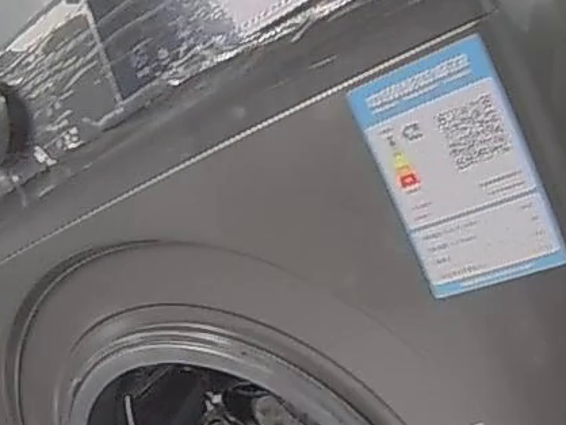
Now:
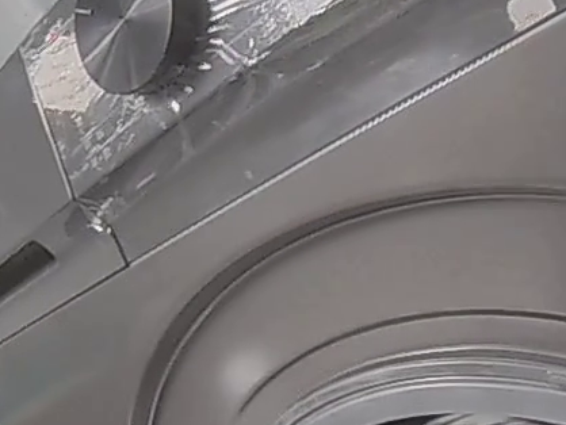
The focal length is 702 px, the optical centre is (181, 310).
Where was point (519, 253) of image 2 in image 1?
[199, 276]
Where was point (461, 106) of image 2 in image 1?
[159, 196]
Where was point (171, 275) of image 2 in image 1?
[22, 272]
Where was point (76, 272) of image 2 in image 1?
out of view
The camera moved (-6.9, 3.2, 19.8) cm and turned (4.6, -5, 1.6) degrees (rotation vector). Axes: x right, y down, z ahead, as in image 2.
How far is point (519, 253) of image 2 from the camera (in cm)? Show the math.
In image 1: (199, 276)
Lens distortion: too large to triangulate
Depth by eye: about 22.9 cm
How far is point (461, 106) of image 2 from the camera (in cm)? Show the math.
In image 1: (159, 196)
Lens distortion: too large to triangulate
Depth by eye: about 21.3 cm
